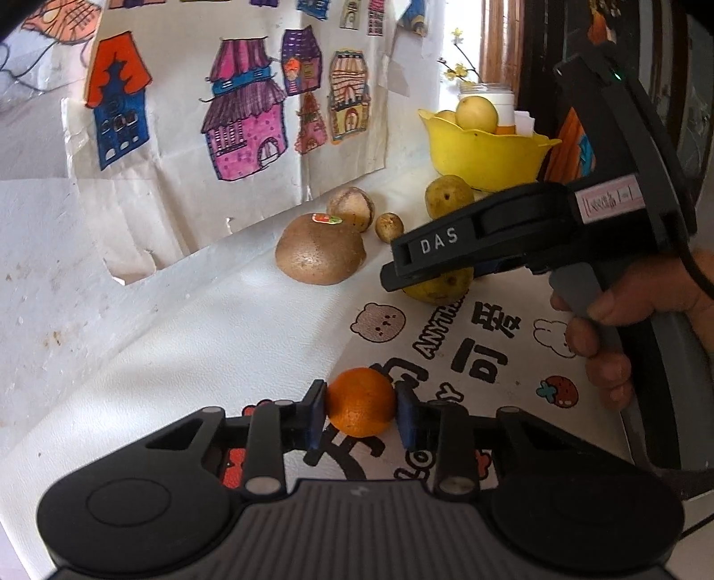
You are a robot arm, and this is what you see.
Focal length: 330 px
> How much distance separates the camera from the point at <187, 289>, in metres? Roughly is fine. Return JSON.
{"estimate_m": 0.22}
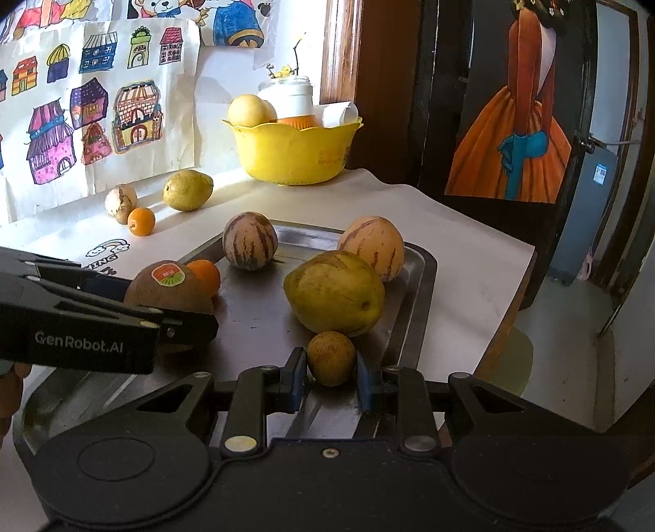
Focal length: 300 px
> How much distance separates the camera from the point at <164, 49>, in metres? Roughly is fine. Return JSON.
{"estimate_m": 0.30}
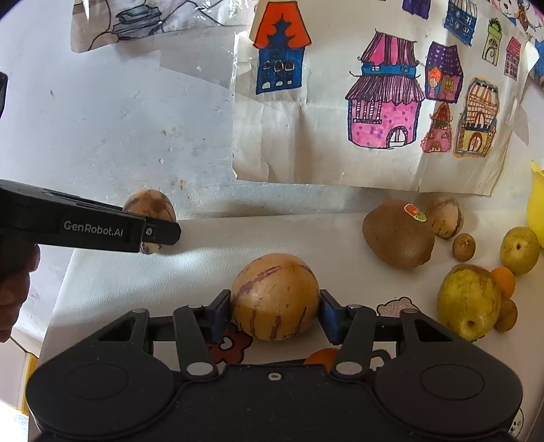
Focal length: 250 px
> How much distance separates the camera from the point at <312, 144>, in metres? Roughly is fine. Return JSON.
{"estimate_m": 0.20}
